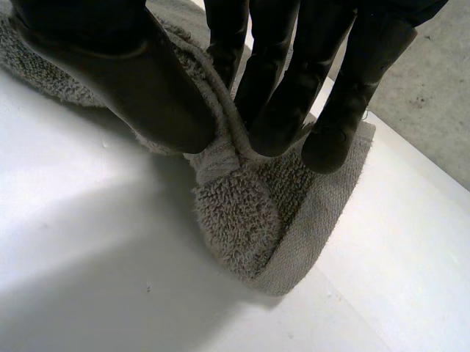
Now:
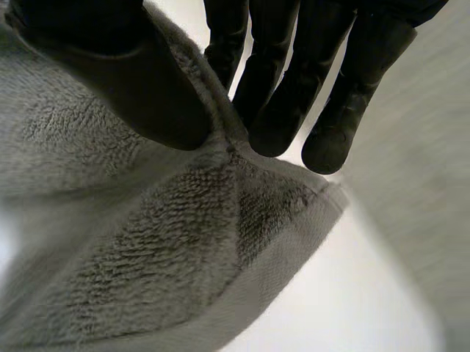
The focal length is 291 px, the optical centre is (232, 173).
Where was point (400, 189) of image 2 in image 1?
out of view
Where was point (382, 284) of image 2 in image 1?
out of view
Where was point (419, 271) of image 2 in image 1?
out of view
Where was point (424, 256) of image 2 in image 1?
out of view
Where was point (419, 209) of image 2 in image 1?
out of view
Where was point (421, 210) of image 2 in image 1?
out of view
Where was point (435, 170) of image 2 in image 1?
out of view
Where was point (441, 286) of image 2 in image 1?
out of view
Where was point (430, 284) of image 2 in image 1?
out of view
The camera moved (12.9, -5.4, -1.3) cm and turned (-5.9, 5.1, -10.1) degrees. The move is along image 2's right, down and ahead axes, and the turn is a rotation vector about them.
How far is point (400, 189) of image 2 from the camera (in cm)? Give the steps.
Match in image 1: out of view, so can't triangulate
Depth by eye ≈ 56.6 cm
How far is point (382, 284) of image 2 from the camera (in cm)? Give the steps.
Match in image 1: out of view, so can't triangulate
Depth by eye ≈ 53.6 cm
